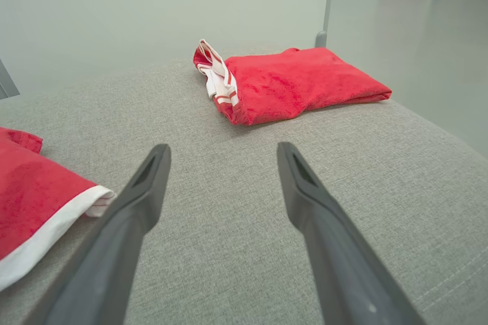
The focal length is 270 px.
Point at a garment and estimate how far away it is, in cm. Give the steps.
Pixel: (265, 88)
Edge pixels: (207, 81), (390, 93)
Span in pixels = √((390 − 207)² + (93 − 81)²) = 183 px
True span ≈ 22.0 cm
Distance = focal length × true span ÷ span in pixels = 270 × 22.0 ÷ 183 = 32.5 cm
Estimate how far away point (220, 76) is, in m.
0.334
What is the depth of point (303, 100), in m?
0.295
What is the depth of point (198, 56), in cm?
39.9
